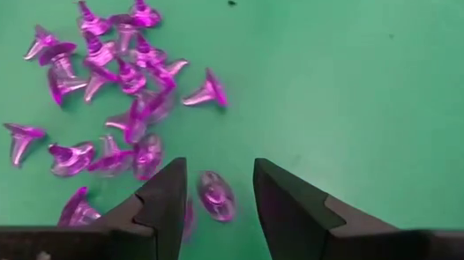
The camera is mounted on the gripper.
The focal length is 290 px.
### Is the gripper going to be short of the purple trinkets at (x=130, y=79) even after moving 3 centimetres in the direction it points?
Yep.

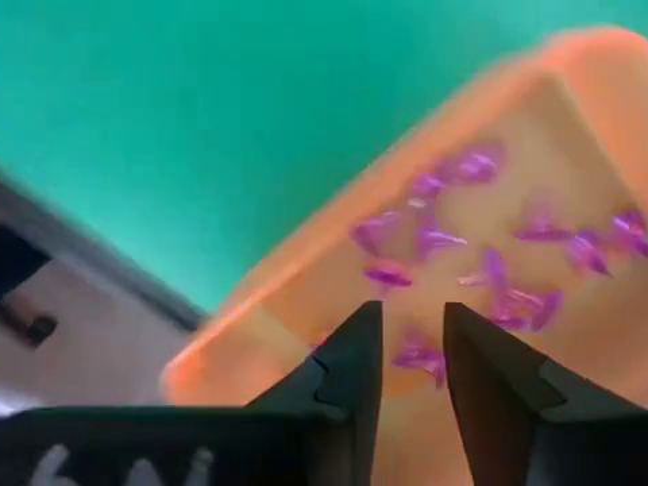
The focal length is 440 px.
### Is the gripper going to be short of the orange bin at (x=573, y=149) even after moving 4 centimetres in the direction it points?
Yep.

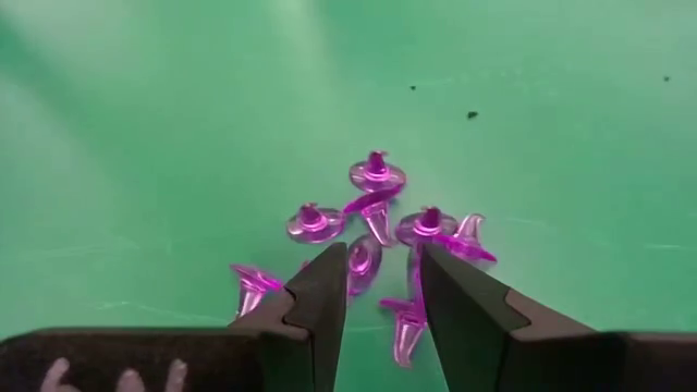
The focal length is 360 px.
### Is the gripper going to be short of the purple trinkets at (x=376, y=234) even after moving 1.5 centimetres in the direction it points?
Yep.

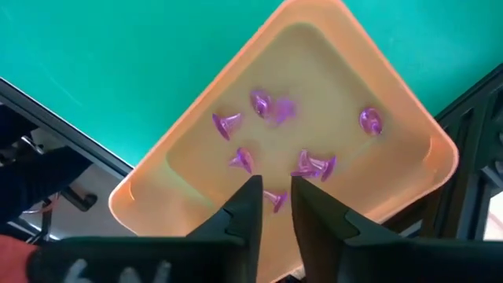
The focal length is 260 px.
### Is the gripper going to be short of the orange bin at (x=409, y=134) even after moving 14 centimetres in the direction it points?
Nope.

